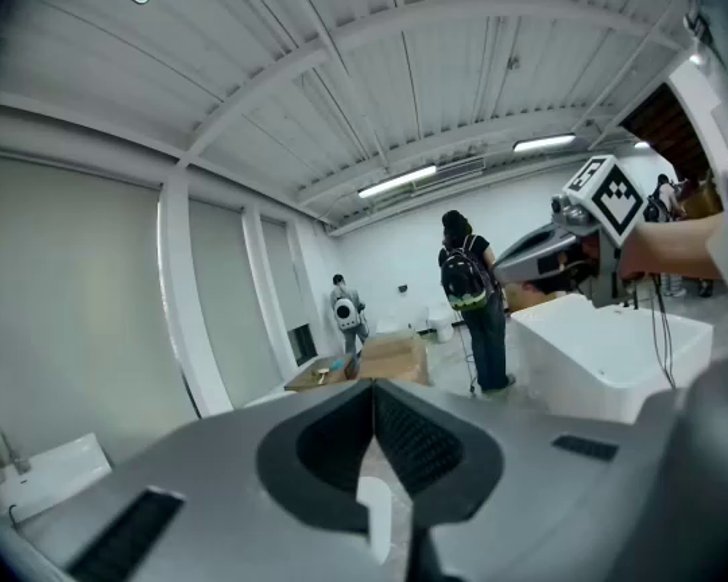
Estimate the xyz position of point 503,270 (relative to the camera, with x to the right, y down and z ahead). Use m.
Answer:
(0.161, -0.023, 0.204)

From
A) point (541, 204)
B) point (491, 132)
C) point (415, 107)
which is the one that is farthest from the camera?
point (541, 204)

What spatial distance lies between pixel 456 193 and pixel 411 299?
2395 millimetres

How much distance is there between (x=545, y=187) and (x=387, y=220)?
3529 mm

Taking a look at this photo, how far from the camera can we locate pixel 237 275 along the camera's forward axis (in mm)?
2023

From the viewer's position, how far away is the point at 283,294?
105.86 inches

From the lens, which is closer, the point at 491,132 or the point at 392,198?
the point at 491,132

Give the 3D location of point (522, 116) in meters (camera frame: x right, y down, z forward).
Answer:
(2.137, -2.363, 1.732)

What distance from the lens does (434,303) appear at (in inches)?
150.53

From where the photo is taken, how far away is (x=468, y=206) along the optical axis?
3587 mm

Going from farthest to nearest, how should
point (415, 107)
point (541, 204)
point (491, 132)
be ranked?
1. point (541, 204)
2. point (491, 132)
3. point (415, 107)

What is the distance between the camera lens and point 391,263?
412.6cm

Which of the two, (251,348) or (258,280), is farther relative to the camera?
(258,280)

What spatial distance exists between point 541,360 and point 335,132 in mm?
2799

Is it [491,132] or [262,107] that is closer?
[262,107]

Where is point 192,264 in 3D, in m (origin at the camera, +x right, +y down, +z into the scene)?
(-1.450, -0.201, 1.429)

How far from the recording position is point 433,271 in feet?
12.784

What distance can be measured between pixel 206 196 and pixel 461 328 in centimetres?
437.7

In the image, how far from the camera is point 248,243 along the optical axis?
7.281 ft

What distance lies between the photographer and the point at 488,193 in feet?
11.268

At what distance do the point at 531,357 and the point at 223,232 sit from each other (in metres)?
3.156

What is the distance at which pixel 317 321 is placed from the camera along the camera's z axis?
119.15 inches

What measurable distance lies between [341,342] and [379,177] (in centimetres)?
282.6
